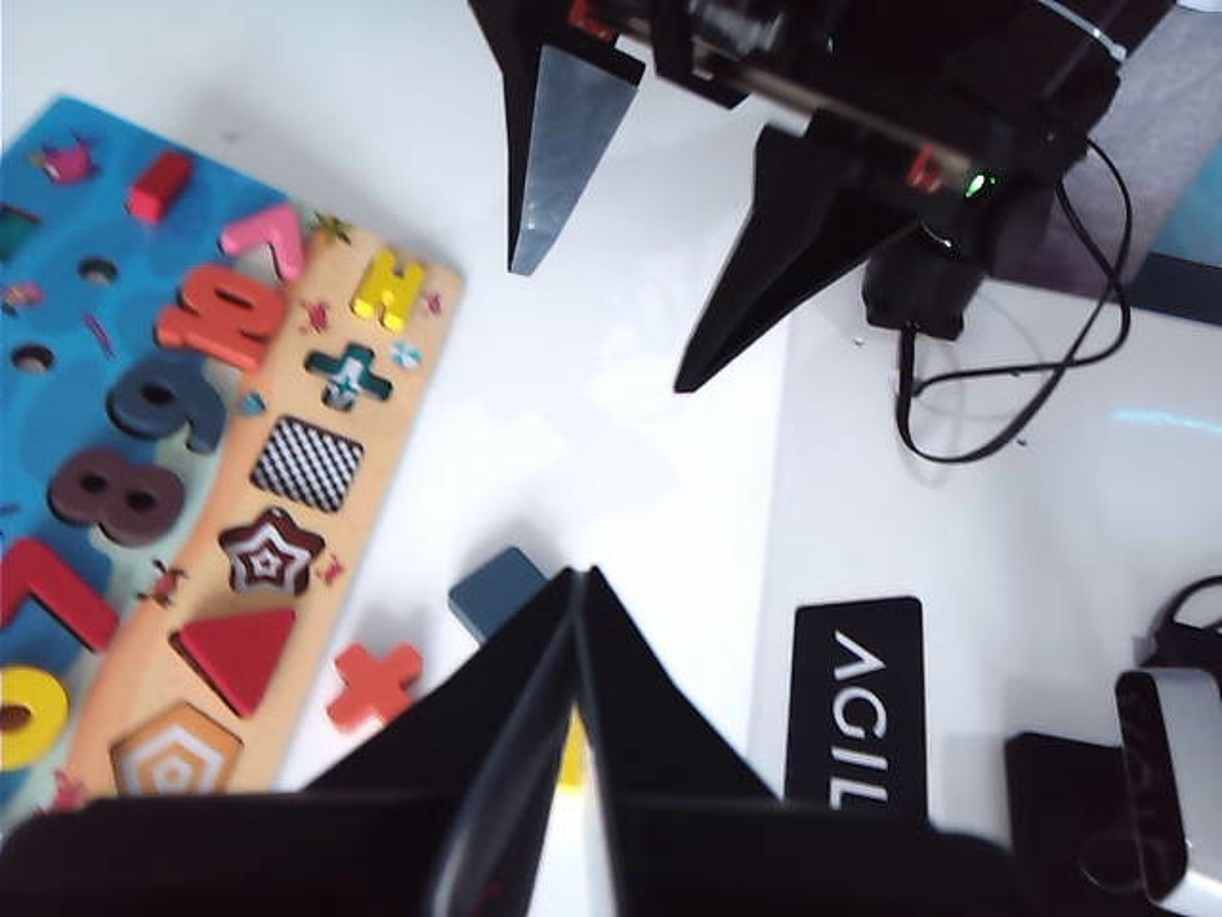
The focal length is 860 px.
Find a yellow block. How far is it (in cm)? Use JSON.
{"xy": [31, 692], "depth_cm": 34.2}
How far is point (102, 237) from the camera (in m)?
0.466
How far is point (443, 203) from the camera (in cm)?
62.0
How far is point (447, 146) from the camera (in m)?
0.657
